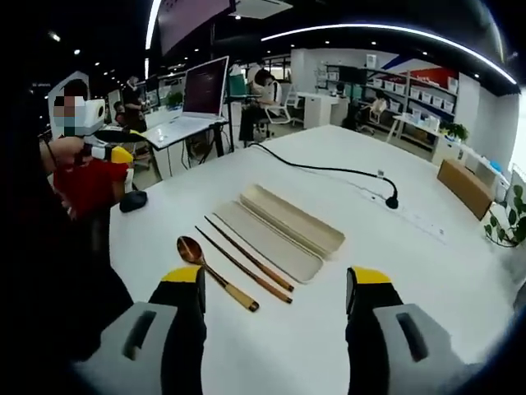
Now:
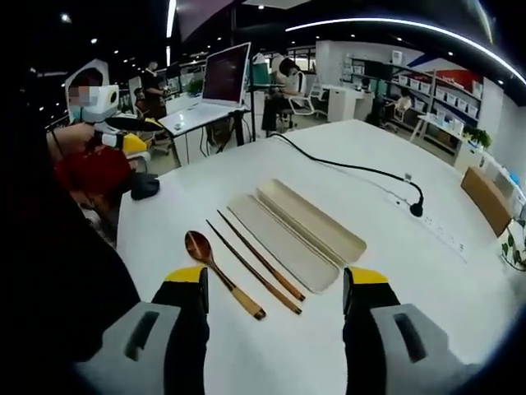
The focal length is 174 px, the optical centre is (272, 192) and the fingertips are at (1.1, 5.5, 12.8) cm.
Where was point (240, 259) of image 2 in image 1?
[230, 259]
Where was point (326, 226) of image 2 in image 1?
[306, 223]
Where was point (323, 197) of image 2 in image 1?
[302, 198]
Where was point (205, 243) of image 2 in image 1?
[196, 246]
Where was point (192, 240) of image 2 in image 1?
[184, 245]
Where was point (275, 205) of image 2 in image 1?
[258, 208]
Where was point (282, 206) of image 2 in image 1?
[265, 208]
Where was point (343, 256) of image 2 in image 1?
[324, 248]
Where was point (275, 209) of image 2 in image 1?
[259, 212]
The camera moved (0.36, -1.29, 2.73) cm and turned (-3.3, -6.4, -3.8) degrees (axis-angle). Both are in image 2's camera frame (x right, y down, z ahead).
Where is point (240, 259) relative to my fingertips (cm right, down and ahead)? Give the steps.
In image 1: (230, 259)
Lens distortion: small
With the camera's turn undone = (230, 259) rotated by (3.3, 6.4, 3.8) degrees = (247, 244)
Disparity in y = 244 − 259 = -15 px
Pixels from centre = 244 − 192 = 52 px
Depth = (focal length × move down − pixels from centre × move ahead) ÷ disparity = (174 × (-1.29) − 52 × 2.73) ÷ (-15) = (-224.46 − 141.96) ÷ (-15) = -366.42 ÷ (-15) = 24.4 cm
Right of the camera ≈ -4.7 cm
Down from the camera ≈ 10.1 cm
Offset = (right, down, depth) − fingertips = (-4.7, 10.1, 24.4) − (1.1, 5.5, 12.8) = (-5.8, 4.6, 11.6) cm
Between the fingers? no
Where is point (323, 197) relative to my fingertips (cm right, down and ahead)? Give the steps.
In image 1: (302, 198)
Lens distortion: small
With the camera's turn undone = (302, 198) rotated by (3.3, 6.4, 3.8) degrees = (322, 191)
Disparity in y = 191 − 197 = -6 px, too small to triangulate
Estimated depth ≈ 36.2 cm
Right of the camera ≈ 10.9 cm
Down from the camera ≈ 1.1 cm
Offset = (right, down, depth) − fingertips = (10.9, 1.1, 36.2) − (1.1, 5.5, 12.8) = (9.8, -4.4, 23.4) cm
Between the fingers? no
